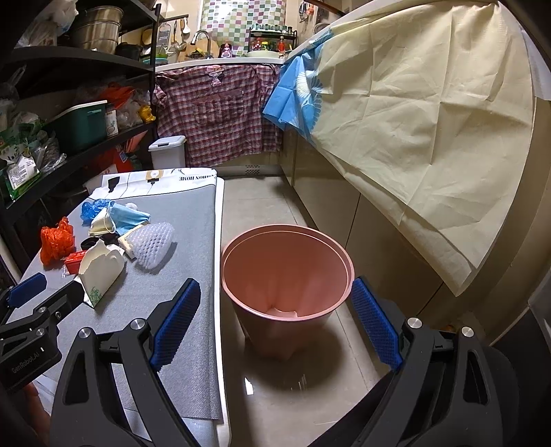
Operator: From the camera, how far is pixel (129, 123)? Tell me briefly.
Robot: The depth of pixel (129, 123) is 862 mm.
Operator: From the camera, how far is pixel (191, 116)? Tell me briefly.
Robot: The depth of pixel (191, 116) is 1109 mm.
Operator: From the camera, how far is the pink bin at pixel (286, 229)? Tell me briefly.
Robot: The depth of the pink bin at pixel (286, 229) is 485 mm.
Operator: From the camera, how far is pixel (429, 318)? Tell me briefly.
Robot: The depth of pixel (429, 318) is 258 mm.
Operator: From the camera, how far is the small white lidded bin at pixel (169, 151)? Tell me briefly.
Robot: The depth of the small white lidded bin at pixel (169, 151) is 1010 mm.
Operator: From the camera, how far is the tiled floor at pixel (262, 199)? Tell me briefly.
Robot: The depth of the tiled floor at pixel (262, 199) is 1195 mm.
